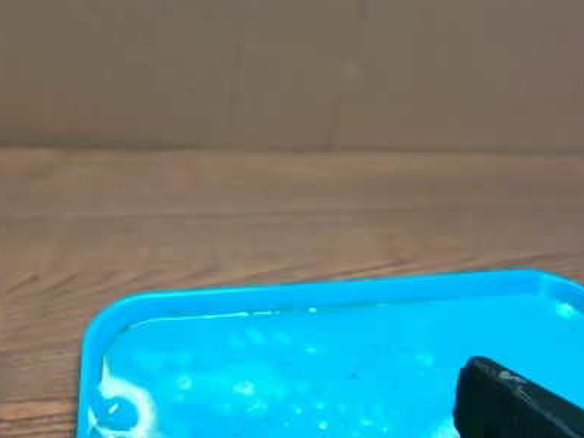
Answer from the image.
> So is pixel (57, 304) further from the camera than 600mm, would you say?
no
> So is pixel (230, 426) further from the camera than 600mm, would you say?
no
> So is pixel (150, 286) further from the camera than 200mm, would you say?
yes
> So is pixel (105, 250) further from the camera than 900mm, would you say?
no
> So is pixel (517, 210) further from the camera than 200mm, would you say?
yes
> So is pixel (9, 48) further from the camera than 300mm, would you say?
yes
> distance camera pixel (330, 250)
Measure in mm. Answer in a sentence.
The z-distance from the camera to pixel (330, 250) is 464mm.
